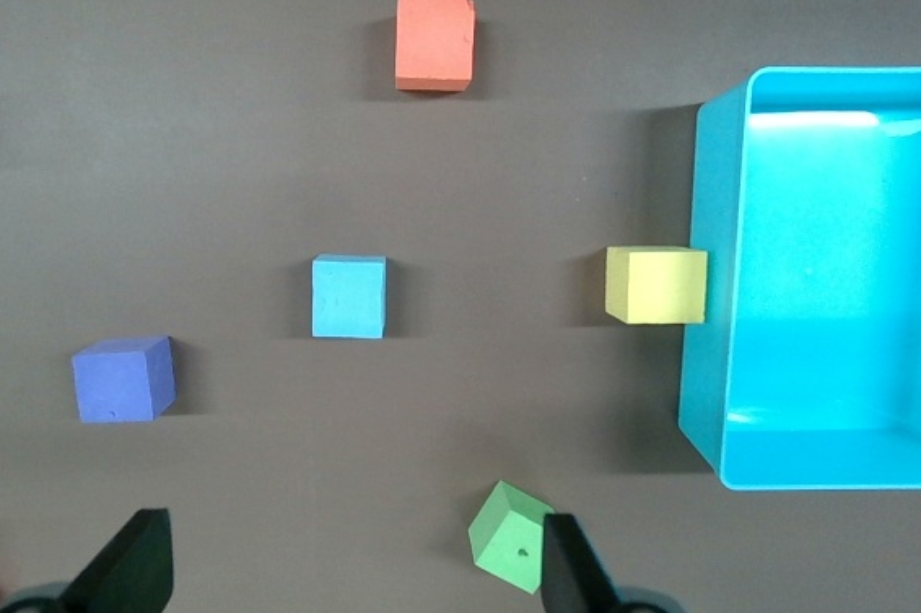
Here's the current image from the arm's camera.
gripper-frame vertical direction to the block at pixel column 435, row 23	Up.
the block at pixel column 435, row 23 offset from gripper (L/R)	3.8 cm to the right.
